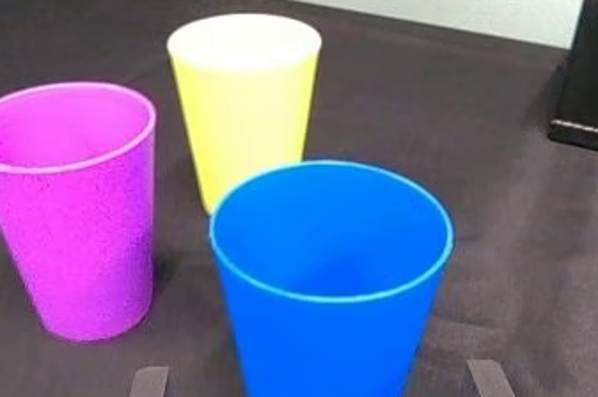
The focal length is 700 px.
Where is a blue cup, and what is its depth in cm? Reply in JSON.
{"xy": [332, 307], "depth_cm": 15.9}
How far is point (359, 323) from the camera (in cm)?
16.4
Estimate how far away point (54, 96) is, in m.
0.26
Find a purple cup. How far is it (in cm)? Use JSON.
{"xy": [68, 206], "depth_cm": 21.6}
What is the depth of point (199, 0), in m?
0.59
